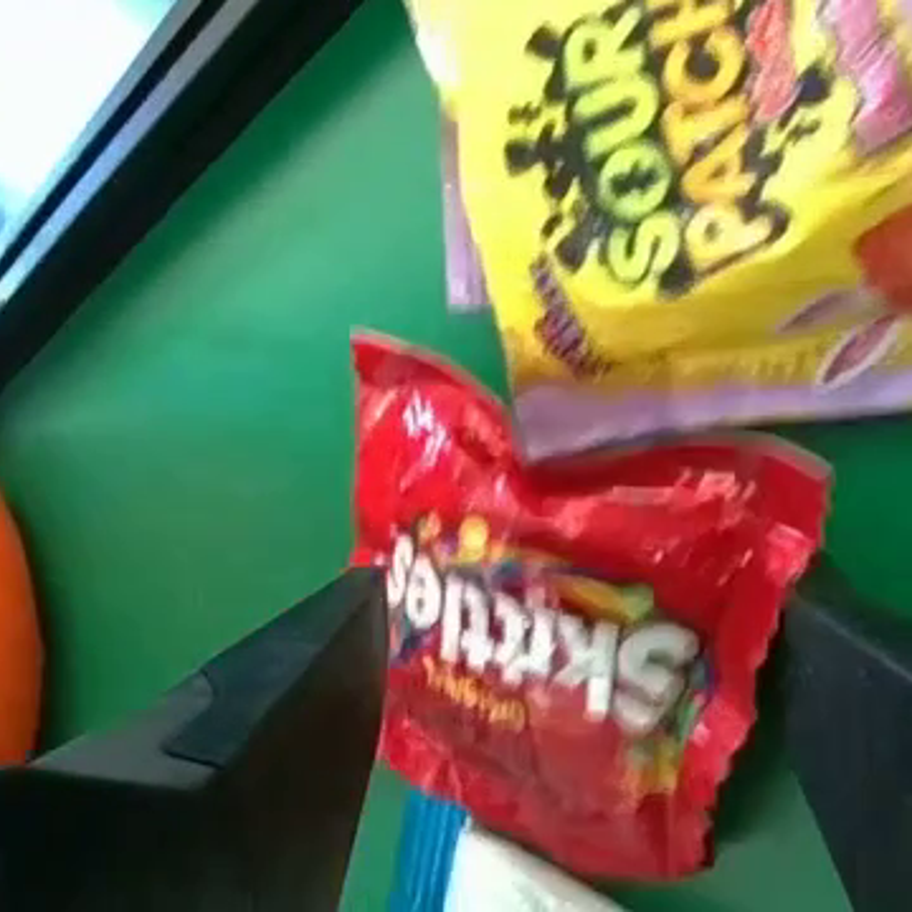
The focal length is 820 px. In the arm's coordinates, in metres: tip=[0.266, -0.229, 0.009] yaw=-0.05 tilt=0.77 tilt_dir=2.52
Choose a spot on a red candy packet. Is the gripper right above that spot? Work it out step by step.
Red candy packet: pixel (568, 634)
Spot straight below the gripper: (589, 595)
Error right in the picture ≈ -0.003 m
Error up in the picture ≈ -0.006 m
Picture right, in the arm's axes = (cos(yaw), sin(yaw)) = (cos(-0.05), sin(-0.05)) = (0.999, -0.050)
Picture up, in the arm's axes = (-sin(yaw), cos(yaw)) = (0.050, 0.999)
Move = error right × picture right + error up × picture up = -0.003 × (0.999, -0.050) + (-0.006) × (0.050, 0.999) = (-0.003, -0.006) m
New position = tip + move = (0.266, -0.229) + (-0.003, -0.006) = (0.263, -0.235) m
Length of the move = √((-0.003)² + (-0.006)²) = 0.007 m
Lined up (within 0.02 m)? 0.007 < 0.02, so yes
